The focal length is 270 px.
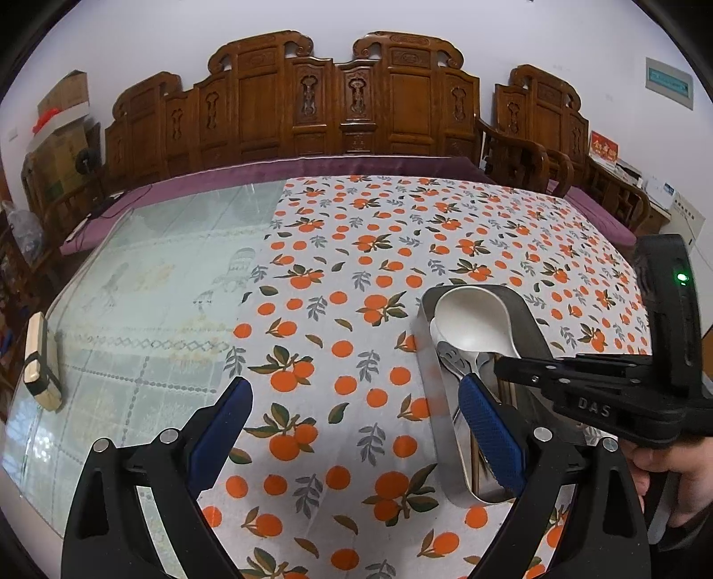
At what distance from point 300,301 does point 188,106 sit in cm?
139.2

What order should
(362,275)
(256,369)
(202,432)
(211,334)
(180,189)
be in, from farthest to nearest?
(180,189) > (362,275) > (211,334) > (256,369) > (202,432)

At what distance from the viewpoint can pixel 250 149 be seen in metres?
1.09

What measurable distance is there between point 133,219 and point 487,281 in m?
0.84

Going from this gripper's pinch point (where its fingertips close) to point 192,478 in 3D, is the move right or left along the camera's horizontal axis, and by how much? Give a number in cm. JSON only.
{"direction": "left", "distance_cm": 4.7}

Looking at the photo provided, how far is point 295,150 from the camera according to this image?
3.637ft

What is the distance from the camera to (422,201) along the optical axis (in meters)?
0.53

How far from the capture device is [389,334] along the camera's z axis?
0.976 feet

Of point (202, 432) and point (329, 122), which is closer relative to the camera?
point (202, 432)

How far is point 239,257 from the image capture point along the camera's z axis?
15.73 inches

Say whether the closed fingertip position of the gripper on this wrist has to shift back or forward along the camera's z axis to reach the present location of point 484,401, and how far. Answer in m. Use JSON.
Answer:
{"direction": "back", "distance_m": 0.039}

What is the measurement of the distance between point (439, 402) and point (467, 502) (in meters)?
0.09

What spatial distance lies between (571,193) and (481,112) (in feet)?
2.04

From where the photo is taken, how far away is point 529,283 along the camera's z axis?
359 mm

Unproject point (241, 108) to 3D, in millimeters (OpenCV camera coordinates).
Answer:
(-543, -922, 977)

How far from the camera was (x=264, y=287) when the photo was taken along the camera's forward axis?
0.35 metres

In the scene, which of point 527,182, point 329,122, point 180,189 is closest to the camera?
point 527,182

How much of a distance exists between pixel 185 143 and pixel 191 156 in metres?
0.09

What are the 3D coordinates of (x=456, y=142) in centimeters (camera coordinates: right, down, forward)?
(48.9, -77.9, 109.9)

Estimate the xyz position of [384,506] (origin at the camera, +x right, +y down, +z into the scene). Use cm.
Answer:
(2.3, 16.4, 17.5)

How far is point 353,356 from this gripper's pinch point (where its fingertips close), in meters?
0.15

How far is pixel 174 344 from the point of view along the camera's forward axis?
287 mm

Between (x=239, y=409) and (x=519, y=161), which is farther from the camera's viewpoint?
(x=519, y=161)

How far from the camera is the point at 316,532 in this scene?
0.16 m

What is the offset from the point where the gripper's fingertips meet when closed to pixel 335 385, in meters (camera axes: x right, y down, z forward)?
(-0.019, 0.044, 0.125)

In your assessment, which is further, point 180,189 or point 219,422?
point 180,189

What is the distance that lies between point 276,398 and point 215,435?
17.4 centimetres
